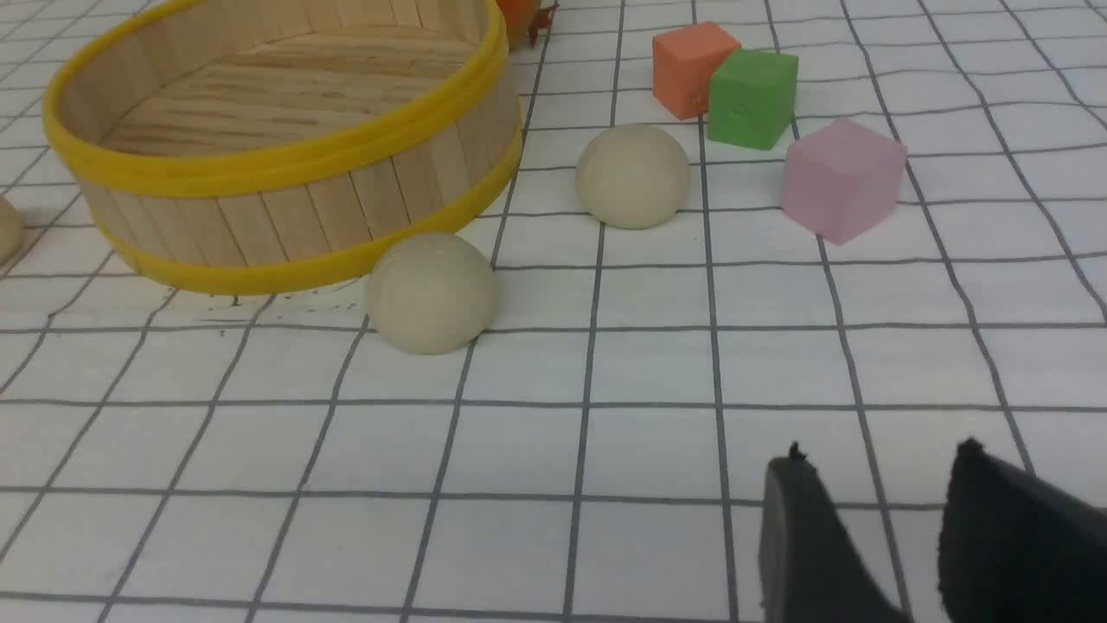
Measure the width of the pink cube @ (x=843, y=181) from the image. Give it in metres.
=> 0.051
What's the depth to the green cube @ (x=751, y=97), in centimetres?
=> 38.0
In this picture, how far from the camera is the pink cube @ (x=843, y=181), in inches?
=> 12.5
